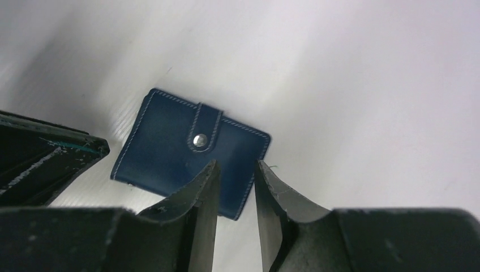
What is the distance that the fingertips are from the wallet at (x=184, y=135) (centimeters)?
6.8cm
